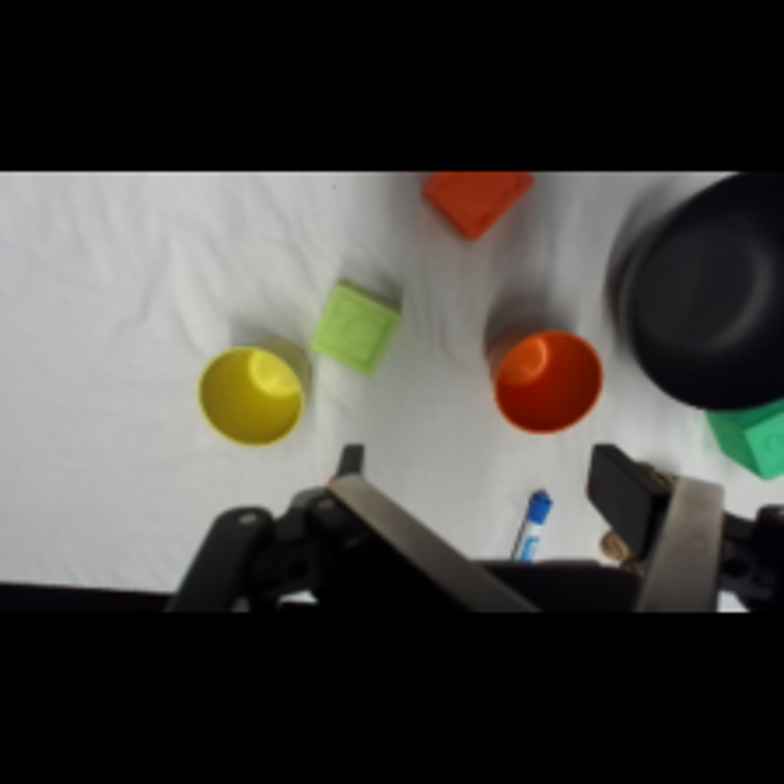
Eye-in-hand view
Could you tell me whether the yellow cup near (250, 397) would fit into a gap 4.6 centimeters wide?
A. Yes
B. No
B
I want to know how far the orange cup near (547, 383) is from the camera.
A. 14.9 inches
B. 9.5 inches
A
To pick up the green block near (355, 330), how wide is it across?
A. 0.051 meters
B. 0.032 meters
A
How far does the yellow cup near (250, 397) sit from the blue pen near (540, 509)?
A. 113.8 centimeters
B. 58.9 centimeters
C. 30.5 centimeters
C
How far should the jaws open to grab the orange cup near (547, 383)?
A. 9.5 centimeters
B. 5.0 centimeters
A
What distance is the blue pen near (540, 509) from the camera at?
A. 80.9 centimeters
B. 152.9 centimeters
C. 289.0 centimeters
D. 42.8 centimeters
D
